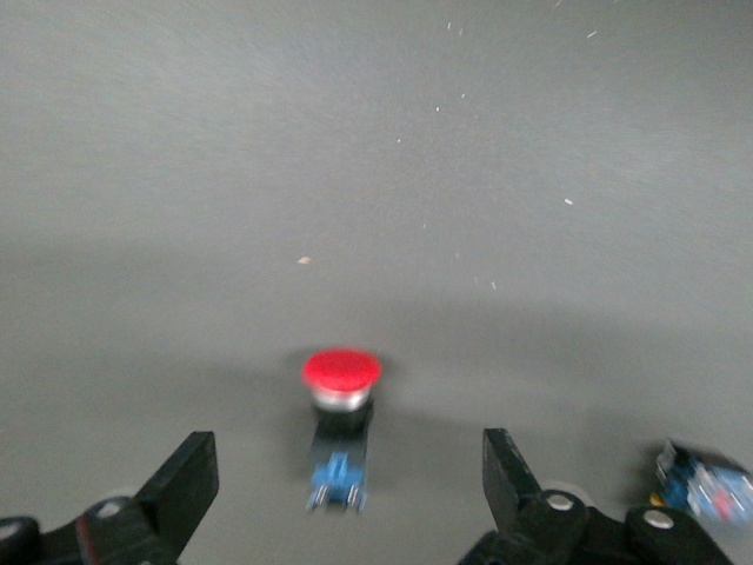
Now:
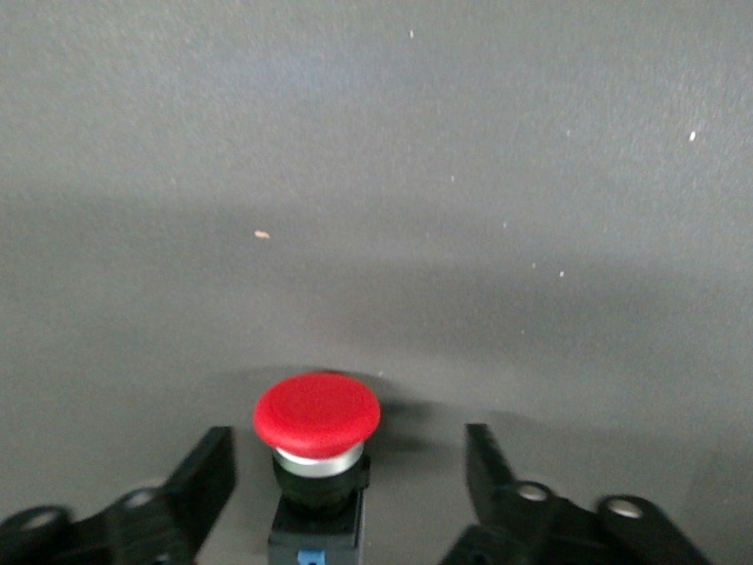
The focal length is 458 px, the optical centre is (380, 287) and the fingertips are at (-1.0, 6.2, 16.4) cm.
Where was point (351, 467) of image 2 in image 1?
[362, 403]
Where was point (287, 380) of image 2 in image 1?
[322, 351]
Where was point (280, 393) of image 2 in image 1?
[318, 358]
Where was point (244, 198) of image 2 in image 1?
[293, 237]
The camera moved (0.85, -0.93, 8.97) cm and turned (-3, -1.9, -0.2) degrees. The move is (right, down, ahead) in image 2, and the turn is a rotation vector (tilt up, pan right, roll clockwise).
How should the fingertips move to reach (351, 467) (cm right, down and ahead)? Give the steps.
Match in image 1: (362, 403)
Lens distortion: small
Without the rotation = (362, 403) rotated by (3, 1.9, 0.2) degrees = (377, 378)
Shift in y = 378 - 467 = -89 px
Pixels from centre = 378 - 287 = 91 px
Depth = (focal length · move down - pixels from centre · move ahead) / shift = (458 · (-0.93) - 91 · 8.97) / (-89) = (-425.94 - 816.27) / (-89) = -1242.21 / (-89) = 14.0 cm
Right of the camera = (x - centre x) · depth / focal length = (351 - 380) · 14.0 / 458 = -0.9 cm
Down from the camera = (y - centre y) · depth / focal length = (467 - 287) · 14.0 / 458 = 5.5 cm
Offset = (right, down, depth) - fingertips = (-0.9, 5.5, 14.0) - (-1.0, 6.2, 16.4) = (0.1, -0.7, -2.4) cm
Between the fingers? yes
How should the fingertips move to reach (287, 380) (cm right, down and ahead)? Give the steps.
Match in image 1: (322, 351)
Lens distortion: small
Without the rotation = (322, 351) rotated by (3, 1.9, 0.2) degrees = (337, 326)
Shift in y = 326 - 380 = -54 px
Pixels from centre = 326 - 287 = 39 px
Depth = (focal length · move down - pixels from centre · move ahead) / shift = (458 · (-0.93) - 39 · 8.97) / (-54) = (-425.94 - 349.83) / (-54) = -775.77 / (-54) = 14.4 cm
Right of the camera = (x - centre x) · depth / focal length = (287 - 380) · 14.4 / 458 = -2.9 cm
Down from the camera = (y - centre y) · depth / focal length = (380 - 287) · 14.4 / 458 = 2.9 cm
Offset = (right, down, depth) - fingertips = (-2.9, 2.9, 14.4) - (-1.0, 6.2, 16.4) = (-1.9, -3.3, -2.0) cm
Between the fingers? no
